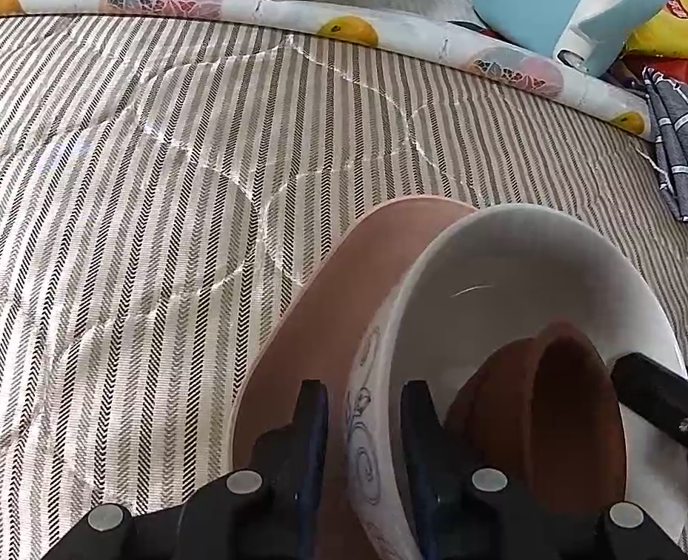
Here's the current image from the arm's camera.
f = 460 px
**Question:** distance camera the spot at (418, 64)
Measure in millimetres.
**Answer:** 282 mm

**Question:** Work out whether the fruit-print mat located at (293, 11) or the pink-brown plate located at (337, 314) is the more distant one.
**Answer:** the fruit-print mat

**Question:** in the picture how much farther away the spot at (298, 156) is than the white bowl located at (523, 284)
Measure in millimetres.
**Answer:** 80 mm

**Question:** Camera distance of the spot at (440, 453)? Measure in millimetres.
**Answer:** 82 mm

